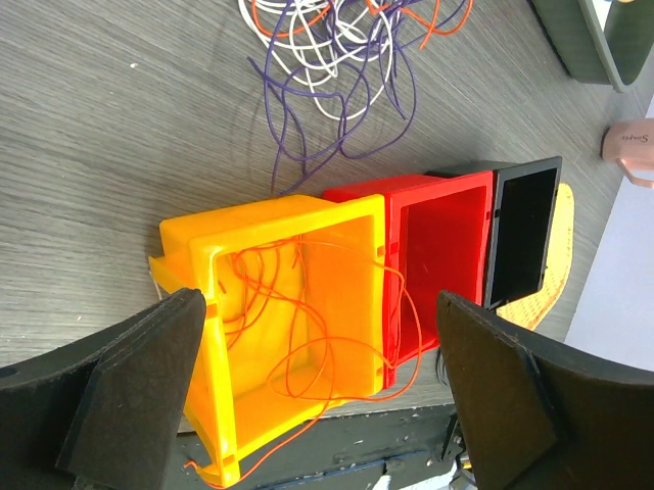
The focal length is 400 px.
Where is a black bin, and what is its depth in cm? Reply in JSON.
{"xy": [525, 186], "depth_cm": 39.7}
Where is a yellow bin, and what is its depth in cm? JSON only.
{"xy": [226, 413], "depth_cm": 20.0}
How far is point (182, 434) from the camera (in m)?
0.278
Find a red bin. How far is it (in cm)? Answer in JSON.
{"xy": [436, 216], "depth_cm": 34.7}
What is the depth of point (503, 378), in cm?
9.3
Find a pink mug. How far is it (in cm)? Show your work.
Pixel: (627, 147)
Endpoints: (627, 121), (627, 178)
Apparent size = 178 - 121 = 57 px
Actual size ≈ 8.7 cm
Depth = focal length * actual size / apparent size = 400 * 8.7 / 57 = 61.1 cm
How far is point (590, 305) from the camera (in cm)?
77.5
